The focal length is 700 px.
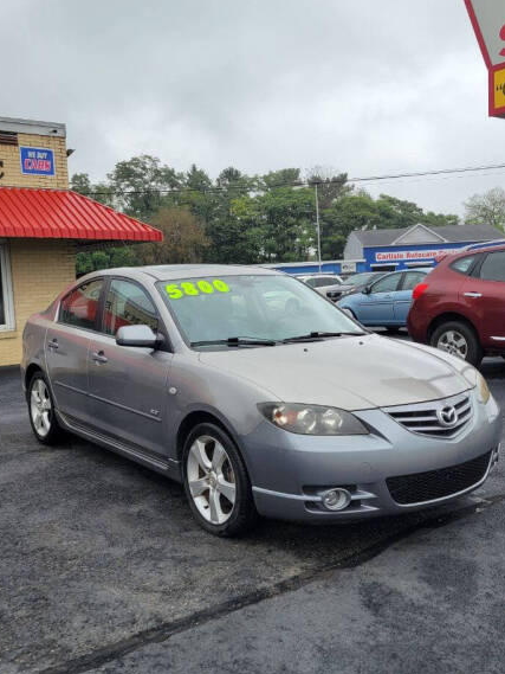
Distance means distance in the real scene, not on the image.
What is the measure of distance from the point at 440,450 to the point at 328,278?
102 ft

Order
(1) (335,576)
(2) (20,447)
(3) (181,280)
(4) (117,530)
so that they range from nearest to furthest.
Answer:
1. (1) (335,576)
2. (4) (117,530)
3. (3) (181,280)
4. (2) (20,447)

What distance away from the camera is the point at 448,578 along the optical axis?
3.40 m

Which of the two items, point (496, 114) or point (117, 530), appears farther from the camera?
point (496, 114)

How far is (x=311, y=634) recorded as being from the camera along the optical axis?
2.92 meters

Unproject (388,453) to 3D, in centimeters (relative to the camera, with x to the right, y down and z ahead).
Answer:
(69, 59, 353)

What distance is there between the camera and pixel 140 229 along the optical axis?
43.1ft

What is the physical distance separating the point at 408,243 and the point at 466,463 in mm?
64432

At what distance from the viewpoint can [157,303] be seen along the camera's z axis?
186 inches

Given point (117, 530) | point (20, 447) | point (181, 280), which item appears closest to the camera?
point (117, 530)

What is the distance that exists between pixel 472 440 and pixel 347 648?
1507 millimetres

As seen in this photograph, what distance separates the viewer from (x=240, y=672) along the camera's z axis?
2659 millimetres

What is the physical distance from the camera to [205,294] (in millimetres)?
4888

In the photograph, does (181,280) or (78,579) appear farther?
(181,280)

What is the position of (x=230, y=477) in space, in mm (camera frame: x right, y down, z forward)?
(-126, 788, 3906)

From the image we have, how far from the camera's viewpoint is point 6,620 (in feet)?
10.3

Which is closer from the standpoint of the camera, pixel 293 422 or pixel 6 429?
pixel 293 422

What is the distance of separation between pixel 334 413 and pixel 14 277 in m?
10.7

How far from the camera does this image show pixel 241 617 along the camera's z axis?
3078 millimetres

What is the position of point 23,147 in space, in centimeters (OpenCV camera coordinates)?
(-430, -354, 1317)

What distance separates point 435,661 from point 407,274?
44.9 feet

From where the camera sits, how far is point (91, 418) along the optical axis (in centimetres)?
530

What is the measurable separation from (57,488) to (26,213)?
27.3 ft
